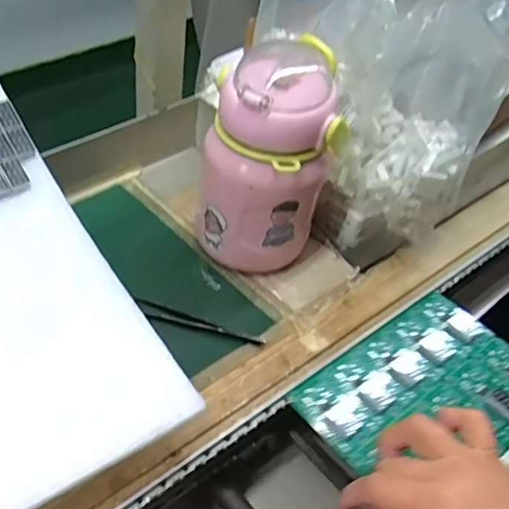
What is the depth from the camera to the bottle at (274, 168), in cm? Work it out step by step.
Edge pixels: (306, 34), (240, 272)
True span parallel to the image plane ≈ 19.5 cm
Span in pixels = √((306 - 240)² + (272 - 34)²) = 247 px
Focal length ≈ 540 px
Depth = focal length · true span / span in pixels = 540 · 19.5 / 247 = 42.6 cm
